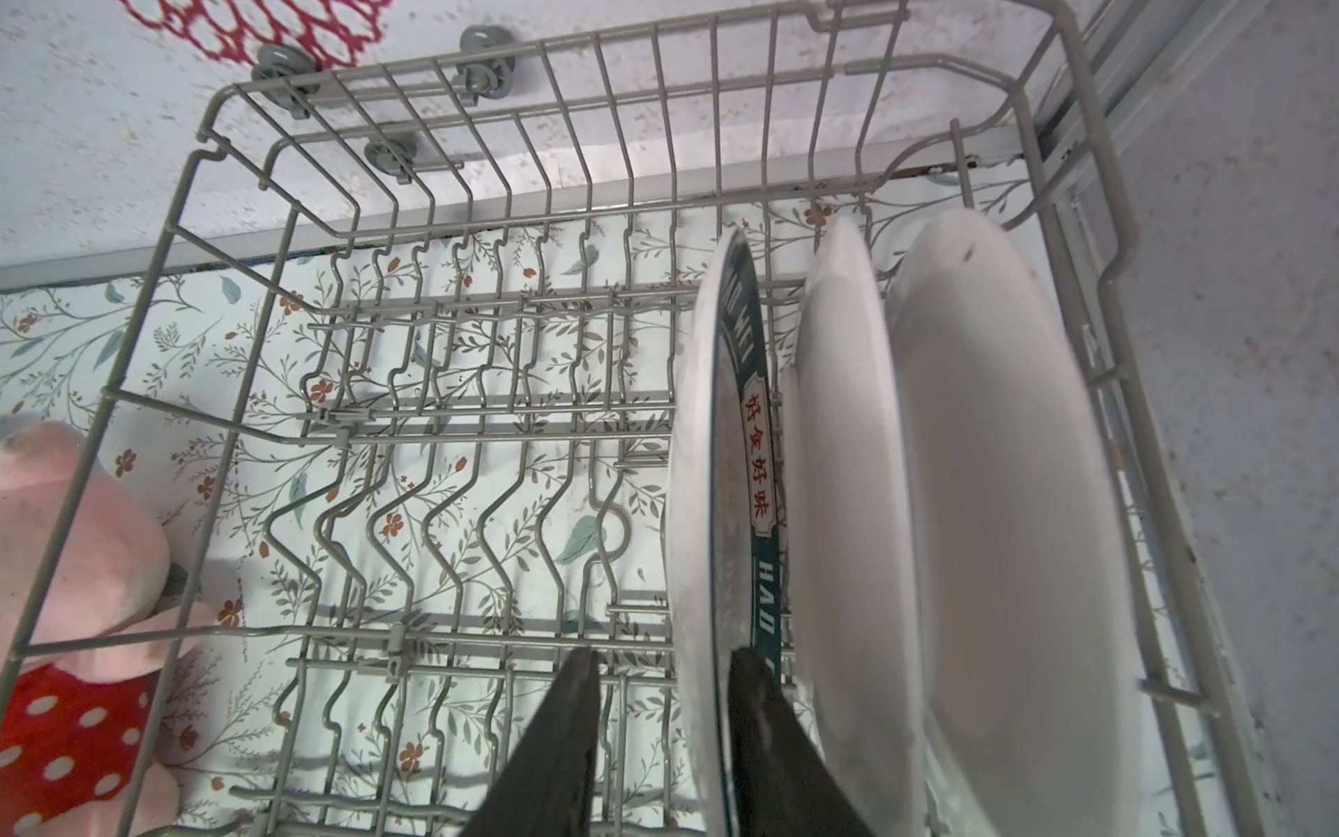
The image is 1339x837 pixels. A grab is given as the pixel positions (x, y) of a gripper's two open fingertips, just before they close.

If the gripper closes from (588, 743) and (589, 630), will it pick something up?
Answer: No

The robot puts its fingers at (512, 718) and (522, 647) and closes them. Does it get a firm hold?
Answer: Yes

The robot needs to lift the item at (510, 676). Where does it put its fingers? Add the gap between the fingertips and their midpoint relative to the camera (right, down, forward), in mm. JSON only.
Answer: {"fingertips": [[502, 721], [524, 642]], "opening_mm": 35, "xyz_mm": [-77, 130, 238]}

